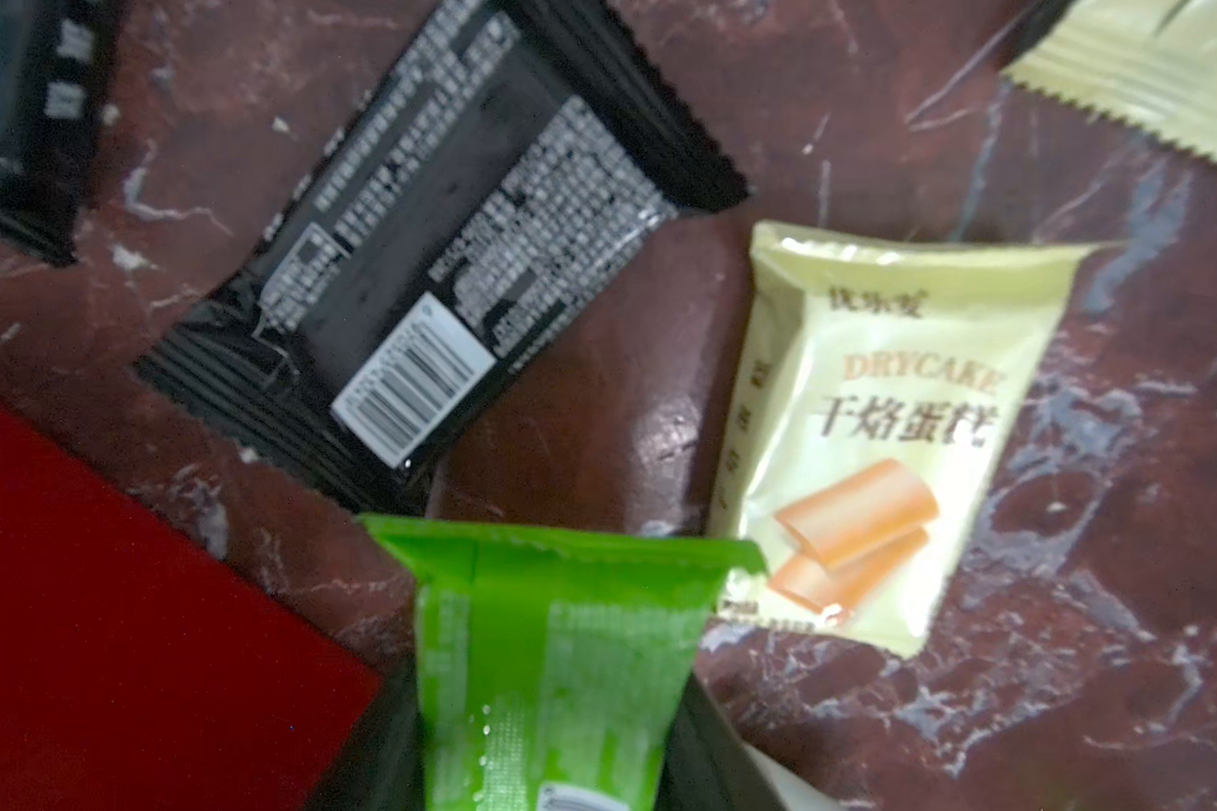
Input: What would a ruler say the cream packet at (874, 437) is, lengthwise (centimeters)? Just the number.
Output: 7.3
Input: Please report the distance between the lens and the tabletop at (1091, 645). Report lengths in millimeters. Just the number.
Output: 124
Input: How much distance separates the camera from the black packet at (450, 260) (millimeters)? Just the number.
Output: 79
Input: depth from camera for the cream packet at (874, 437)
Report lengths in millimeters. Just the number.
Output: 89
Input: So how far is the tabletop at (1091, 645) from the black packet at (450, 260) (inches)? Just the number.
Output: 6.7
